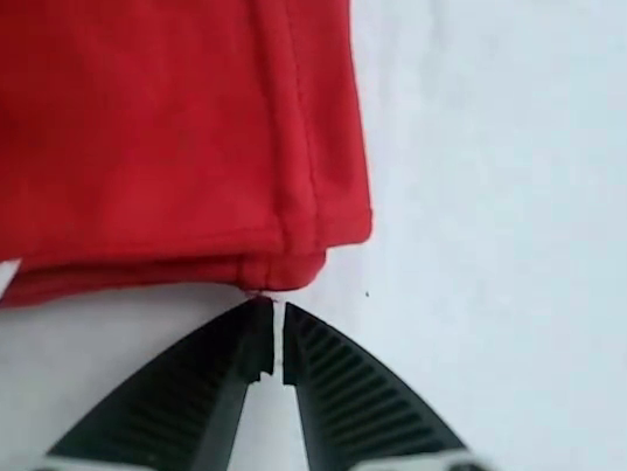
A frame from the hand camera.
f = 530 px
Determine whether the point at (440,464) or the point at (298,91) is closer to the camera.
The point at (440,464)

26 cm: is the point at (350,70) farther than that from the camera?
No

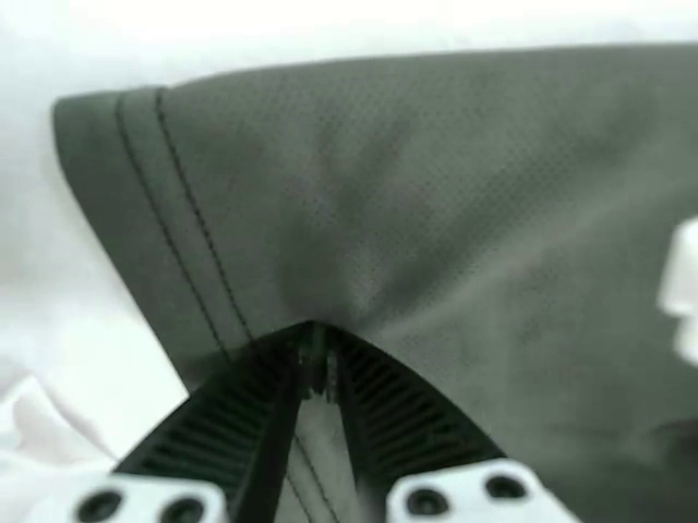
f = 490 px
Determine whether the point at (484,331) or the dark grey shirt at (437,218) is closer to the camera.
The dark grey shirt at (437,218)

20 cm: is the point at (26,420) farther than that from the camera?
No

